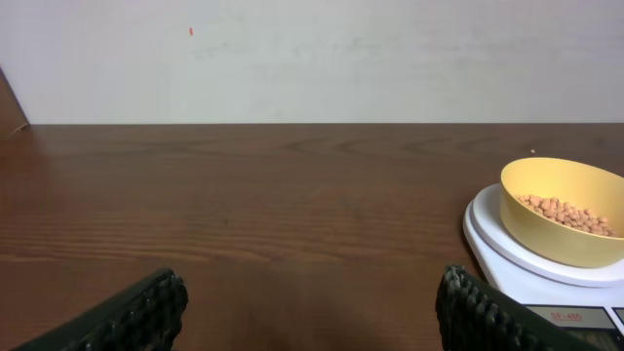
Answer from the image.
Prompt: How far is the scale at (572, 293) from the end effector fingertips? Reply in plain English.
Response: 27.7 centimetres from the fingertips.

Prompt: Is the pale yellow bowl at (544, 176) found on the right side of the jaws from the camera's view?
Response: Yep.

Prompt: How far does the hand have to reach forward to get level with the pale yellow bowl at (544, 176)? Reply in plain English.
Response: That'd be 22.4 centimetres.

